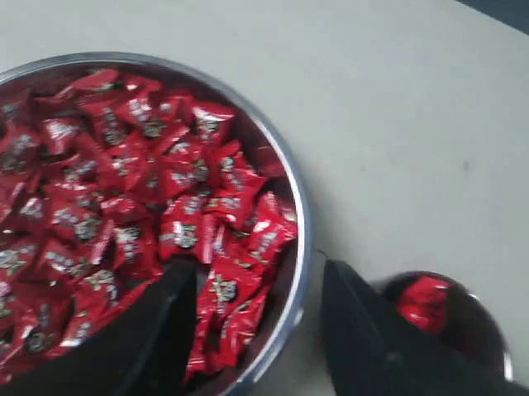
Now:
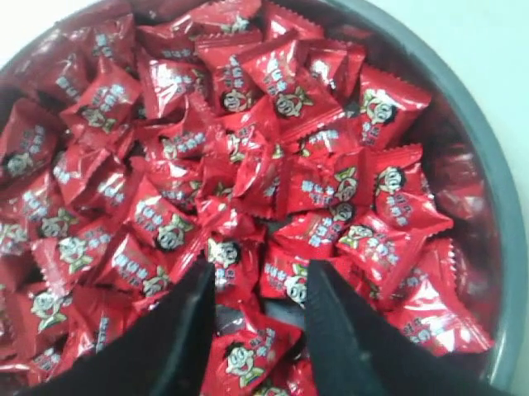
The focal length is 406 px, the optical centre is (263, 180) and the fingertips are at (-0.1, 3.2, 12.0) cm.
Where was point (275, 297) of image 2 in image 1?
[171, 253]
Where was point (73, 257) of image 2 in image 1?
[10, 263]
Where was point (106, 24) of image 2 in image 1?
[10, 97]
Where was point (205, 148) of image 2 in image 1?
[98, 169]
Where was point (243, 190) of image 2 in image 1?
[132, 185]
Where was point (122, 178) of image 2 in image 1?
[38, 201]
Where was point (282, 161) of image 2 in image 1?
[155, 162]
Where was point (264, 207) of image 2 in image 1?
[149, 196]
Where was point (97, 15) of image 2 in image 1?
[2, 92]
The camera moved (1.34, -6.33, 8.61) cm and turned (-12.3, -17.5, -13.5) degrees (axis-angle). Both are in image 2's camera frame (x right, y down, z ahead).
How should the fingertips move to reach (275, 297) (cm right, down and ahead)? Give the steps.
Same point in image 1: (171, 253)
Lens distortion: small
With the camera's turn undone = (171, 253) rotated by (12.3, 17.5, 13.5) degrees = (292, 156)
Disparity in y = 156 − 297 = -141 px
Pixels from centre = 156 − 180 = -24 px
Depth = (focal length × move down − pixels from centre × move ahead) ÷ disparity = (406 × (-6.33) − (-24) × 8.61) ÷ (-141) = (-2569.98 − (-206.64)) ÷ (-141) = -2363.34 ÷ (-141) = 16.8 cm
Right of the camera = (x − centre x) × depth ÷ focal length = (275 − 263) × 16.8 ÷ 406 = 0.5 cm
Down from the camera = (y − centre y) × depth ÷ focal length = (297 − 180) × 16.8 ÷ 406 = 4.8 cm
Offset = (right, down, depth) − fingertips = (0.5, 4.8, 16.8) − (-0.1, 3.2, 12.0) = (0.6, 1.6, 4.8) cm
Would the fingertips close on that exact spot? no
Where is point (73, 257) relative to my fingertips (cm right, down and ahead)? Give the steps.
Same point in image 1: (10, 263)
Lens distortion: small
With the camera's turn undone = (10, 263) rotated by (12.3, 17.5, 13.5) degrees = (158, 130)
Disparity in y = 130 − 257 = -127 px
Pixels from centre = 130 − 180 = -50 px
Depth = (focal length × move down − pixels from centre × move ahead) ÷ disparity = (406 × (-6.33) − (-50) × 8.61) ÷ (-127) = (-2569.98 − (-430.5)) ÷ (-127) = -2139.48 ÷ (-127) = 16.8 cm
Right of the camera = (x − centre x) × depth ÷ focal length = (73 − 263) × 16.8 ÷ 406 = -7.9 cm
Down from the camera = (y − centre y) × depth ÷ focal length = (257 − 180) × 16.8 ÷ 406 = 3.2 cm
Offset = (right, down, depth) − fingertips = (-7.9, 3.2, 16.8) − (-0.1, 3.2, 12.0) = (-7.8, 0.0, 4.8) cm
Would the fingertips close on that exact spot? no
